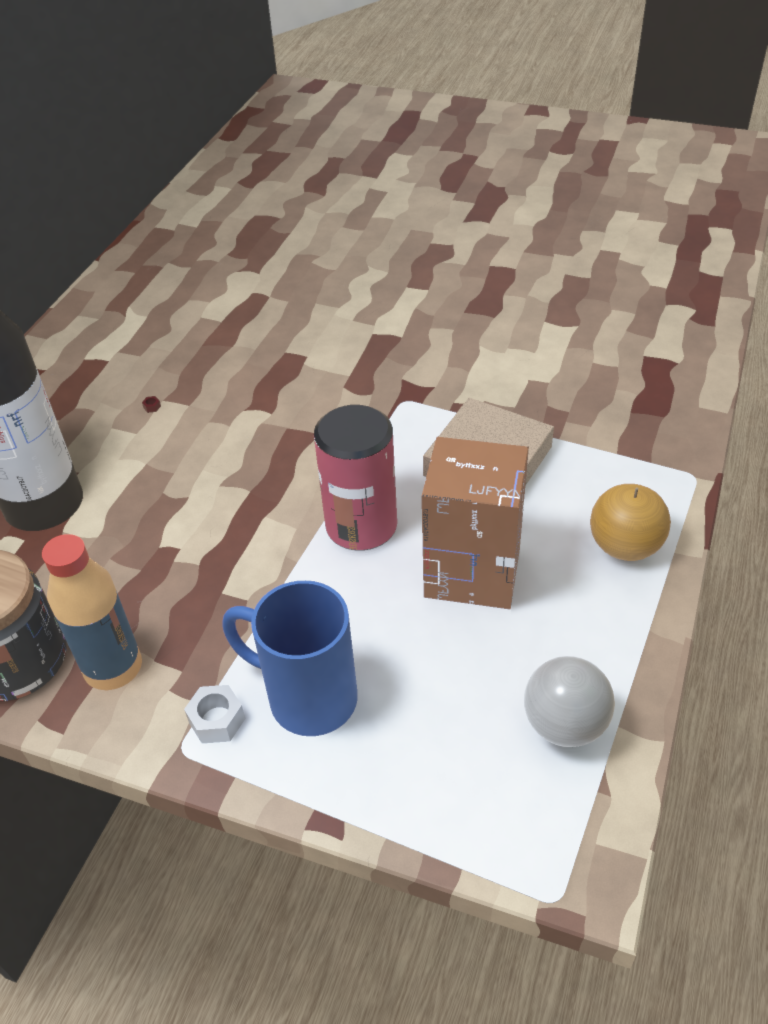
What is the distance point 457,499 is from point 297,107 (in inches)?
38.13

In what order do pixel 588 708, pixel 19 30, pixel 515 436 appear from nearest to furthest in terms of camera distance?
pixel 588 708 < pixel 515 436 < pixel 19 30

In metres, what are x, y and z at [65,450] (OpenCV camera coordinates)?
(-0.291, -0.056, 0.914)

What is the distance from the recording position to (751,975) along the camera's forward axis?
1.416m

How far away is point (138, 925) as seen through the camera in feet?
4.921

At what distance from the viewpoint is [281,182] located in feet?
4.426

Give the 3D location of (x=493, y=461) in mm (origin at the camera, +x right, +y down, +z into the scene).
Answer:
(86, -40, 785)

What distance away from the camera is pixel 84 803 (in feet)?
5.004

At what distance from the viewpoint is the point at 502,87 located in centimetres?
334.9

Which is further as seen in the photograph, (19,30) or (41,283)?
(41,283)

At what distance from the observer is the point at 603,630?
826 millimetres

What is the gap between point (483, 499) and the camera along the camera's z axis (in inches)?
29.82

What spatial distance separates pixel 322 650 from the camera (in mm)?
697

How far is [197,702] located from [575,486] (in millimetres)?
403

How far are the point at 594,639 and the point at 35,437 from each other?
0.505 meters

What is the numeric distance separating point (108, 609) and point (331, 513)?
21.3 centimetres

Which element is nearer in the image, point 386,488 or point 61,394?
point 386,488

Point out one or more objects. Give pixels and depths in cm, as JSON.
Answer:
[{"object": "bottle", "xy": [90, 614], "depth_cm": 73.8}, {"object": "ball", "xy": [569, 701], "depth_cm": 71.1}]
